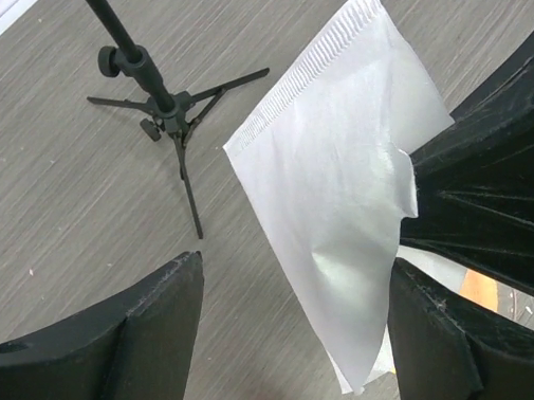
> Am I, at my fingertips, closer than 3cm to the white filter at (350,110)? (Y/N)
N
